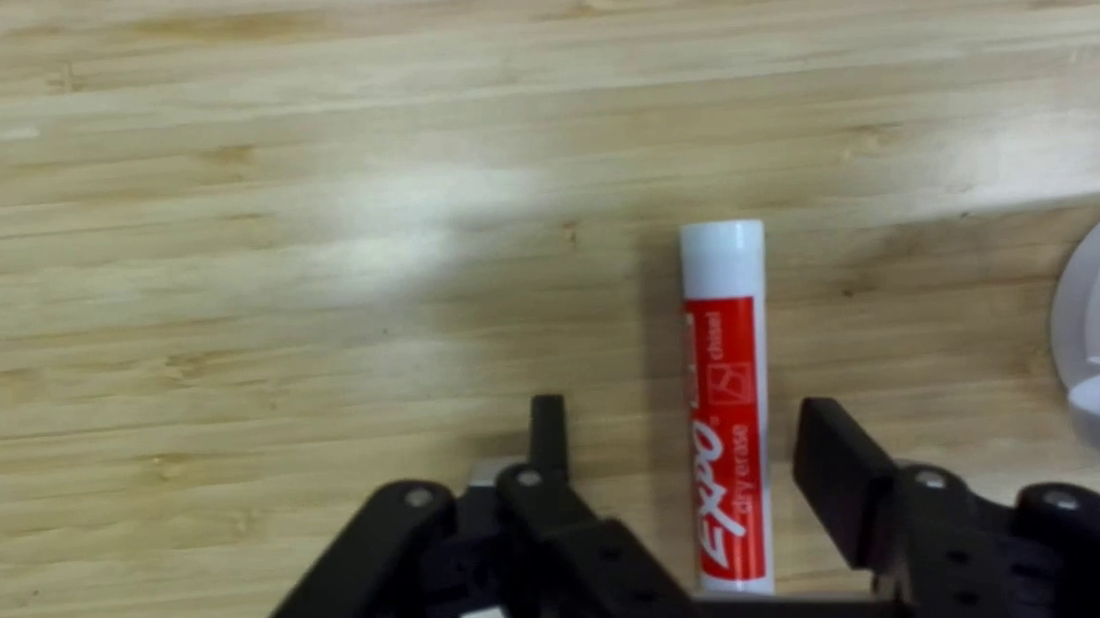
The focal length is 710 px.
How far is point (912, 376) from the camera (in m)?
0.168
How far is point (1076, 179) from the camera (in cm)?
16.1
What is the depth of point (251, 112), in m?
0.155
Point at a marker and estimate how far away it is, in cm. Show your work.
Position in the image: (728, 436)
Endpoints: (690, 409), (766, 406)
Apparent size = √((766 − 690)² + (409 − 406)²) = 76 px
Actual size ≈ 1.6 cm
Depth = focal length × actual size / apparent size = 710 × 1.6 / 76 = 14.9 cm
